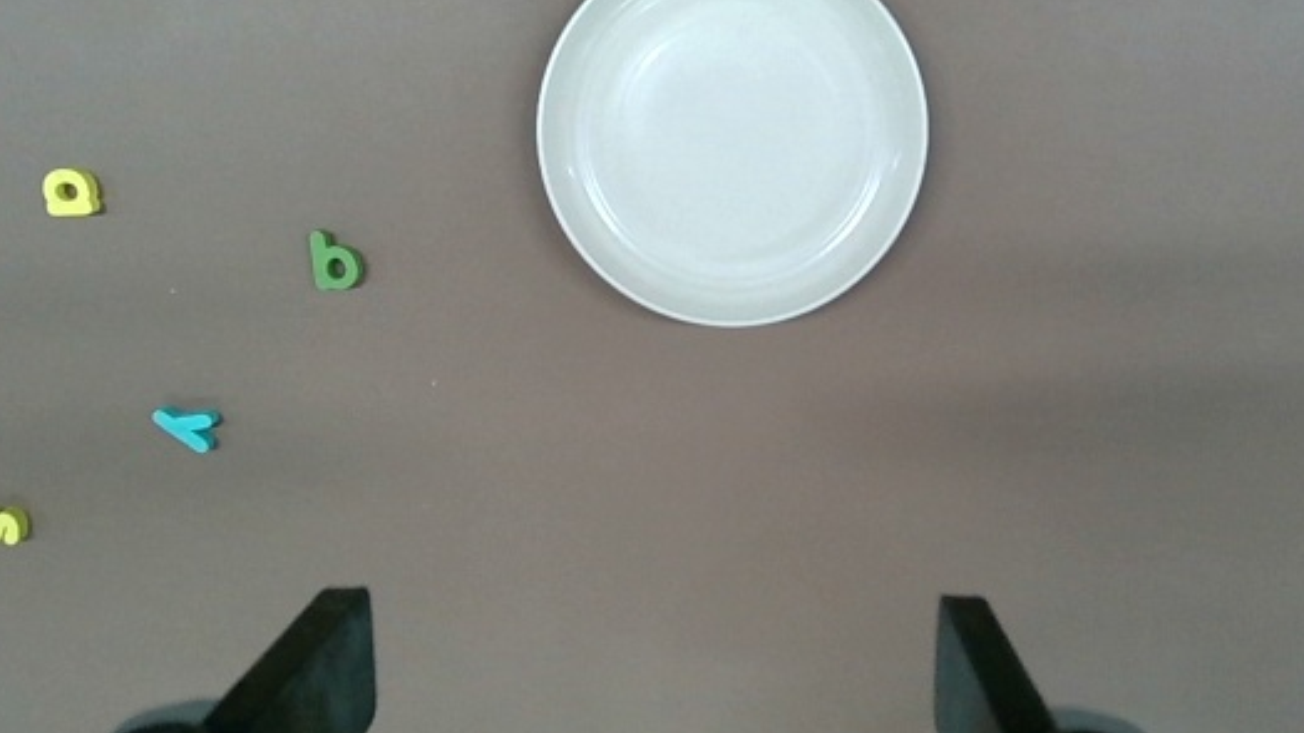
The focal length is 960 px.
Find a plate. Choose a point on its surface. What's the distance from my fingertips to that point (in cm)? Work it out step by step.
Where the fingertips would meet: at (663, 617), depth: about 16.4 cm
Plate: at (733, 127), depth: about 50.6 cm
Forward = object depth - fingertip depth = 50.6 - 16.4 = 34.2 cm
Right of the fingertips: about 1.5 cm
Down from the fingertips: about -13.3 cm
Straight-line distance = sqrt(forward^2 + right^2 + down^2) = sqrt(34.2^2 + 1.5^2 + (-13.3)^2) = 36.7 cm
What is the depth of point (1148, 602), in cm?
56.3
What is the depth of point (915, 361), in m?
0.53
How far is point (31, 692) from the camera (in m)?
0.58
